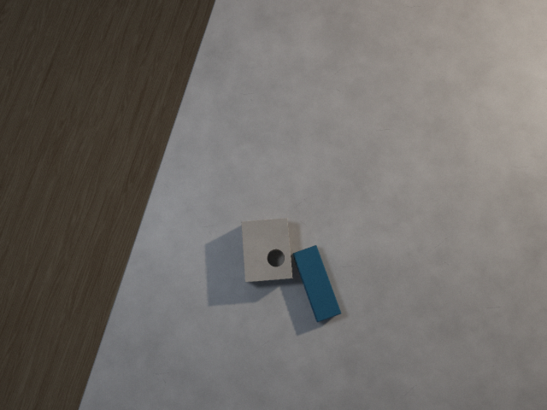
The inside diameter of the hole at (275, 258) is 2.7 cm.
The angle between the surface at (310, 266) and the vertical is 90°.
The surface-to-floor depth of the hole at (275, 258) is 3.4 cm.
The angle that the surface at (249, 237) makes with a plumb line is 90°.
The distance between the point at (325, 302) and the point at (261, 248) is 13.0 cm.
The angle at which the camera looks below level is 81°.
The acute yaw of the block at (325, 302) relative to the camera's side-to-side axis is 71°.
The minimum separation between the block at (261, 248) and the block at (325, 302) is 0.4 cm.
